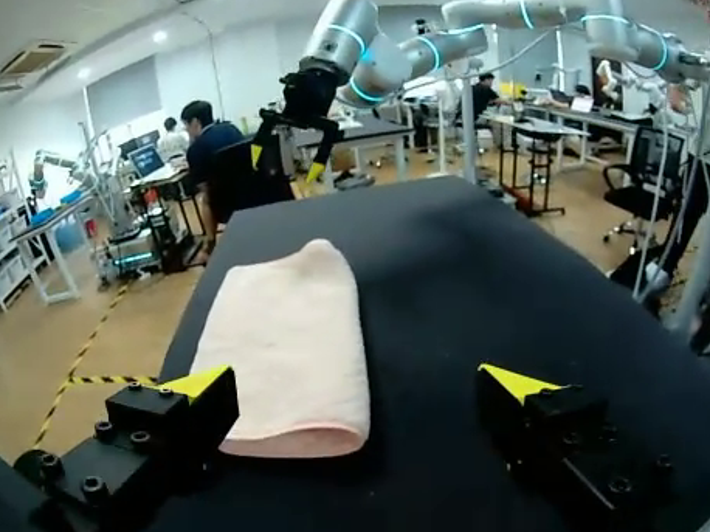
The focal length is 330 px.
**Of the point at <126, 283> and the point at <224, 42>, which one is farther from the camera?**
the point at <224, 42>

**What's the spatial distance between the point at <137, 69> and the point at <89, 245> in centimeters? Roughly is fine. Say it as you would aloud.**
two hundred sixty-six centimetres

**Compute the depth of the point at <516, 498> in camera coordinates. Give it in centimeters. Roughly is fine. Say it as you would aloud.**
twenty centimetres

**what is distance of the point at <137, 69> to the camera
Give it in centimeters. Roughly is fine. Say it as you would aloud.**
three hundred twenty-nine centimetres

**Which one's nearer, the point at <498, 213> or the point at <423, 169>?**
the point at <498, 213>

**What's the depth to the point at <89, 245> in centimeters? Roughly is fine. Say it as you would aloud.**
two hundred seventy-one centimetres

